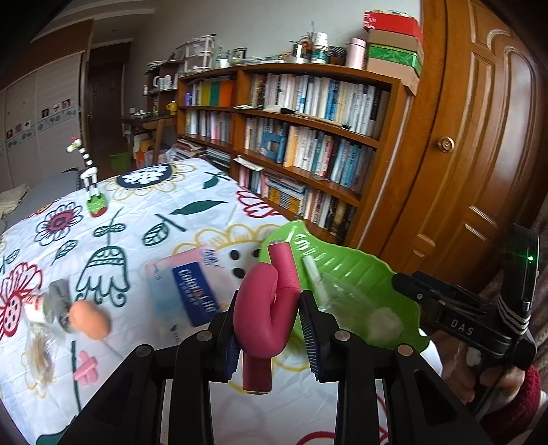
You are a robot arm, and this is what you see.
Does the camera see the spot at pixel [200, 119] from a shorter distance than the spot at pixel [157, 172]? Nope.
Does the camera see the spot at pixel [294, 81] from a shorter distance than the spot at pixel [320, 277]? Nope.
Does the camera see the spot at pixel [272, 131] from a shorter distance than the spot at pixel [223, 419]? Nope.
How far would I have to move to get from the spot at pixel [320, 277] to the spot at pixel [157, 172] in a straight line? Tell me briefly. approx 0.472 metres
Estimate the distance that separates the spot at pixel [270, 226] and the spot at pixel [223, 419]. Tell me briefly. It comes to 0.300 metres.
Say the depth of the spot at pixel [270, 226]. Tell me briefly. Its depth is about 0.368 metres.
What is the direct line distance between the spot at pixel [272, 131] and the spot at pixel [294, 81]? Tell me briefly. roughly 0.297 metres
